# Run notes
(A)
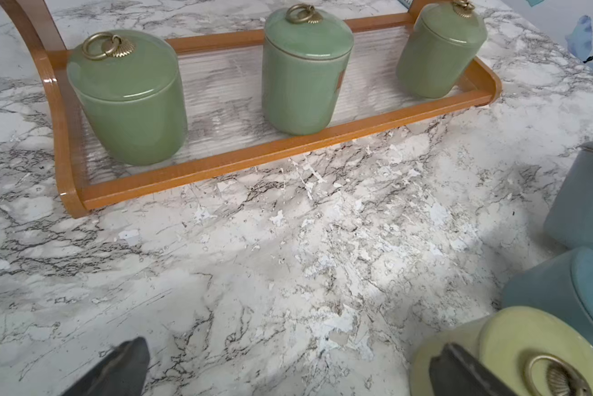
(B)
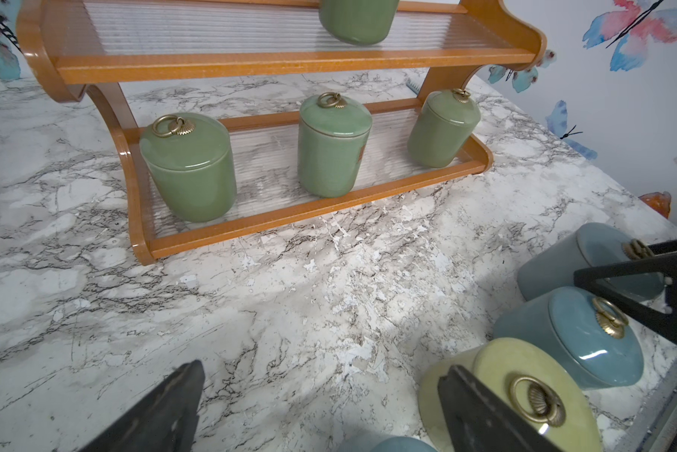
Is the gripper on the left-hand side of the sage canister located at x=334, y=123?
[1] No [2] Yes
2
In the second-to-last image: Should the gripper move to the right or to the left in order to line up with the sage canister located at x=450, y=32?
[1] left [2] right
2
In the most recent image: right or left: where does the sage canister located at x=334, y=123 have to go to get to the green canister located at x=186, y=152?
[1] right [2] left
2
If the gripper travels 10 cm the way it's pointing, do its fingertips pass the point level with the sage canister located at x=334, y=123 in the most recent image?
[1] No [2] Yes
1
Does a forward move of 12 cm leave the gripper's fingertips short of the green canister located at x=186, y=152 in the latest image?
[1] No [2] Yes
2
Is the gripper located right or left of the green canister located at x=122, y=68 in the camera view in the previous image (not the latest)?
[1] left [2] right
2
